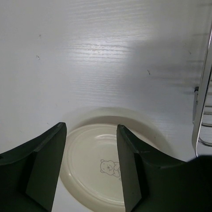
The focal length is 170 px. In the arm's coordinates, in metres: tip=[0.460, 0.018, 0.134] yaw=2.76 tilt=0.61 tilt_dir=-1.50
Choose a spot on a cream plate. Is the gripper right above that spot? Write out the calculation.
Cream plate: pixel (92, 176)
Spot straight below the gripper: (116, 93)
Error right in the picture ≈ -0.041 m
Error up in the picture ≈ -0.169 m
Picture right, in the arm's axes = (cos(yaw), sin(yaw)) = (cos(2.76), sin(2.76)) = (-0.928, 0.372)
Picture up, in the arm's axes = (-sin(yaw), cos(yaw)) = (-0.372, -0.928)
Move = error right · picture right + error up · picture up = -0.041 · (-0.928, 0.372) + (-0.169) · (-0.372, -0.928) = (0.101, 0.142) m
Target = tip + move = (0.460, 0.018) + (0.101, 0.142) = (0.561, 0.160) m
Distance to move = √(0.101² + 0.142²) = 0.174 m
Lined up (within 0.02 m)? 0.174 ≥ 0.02, so no
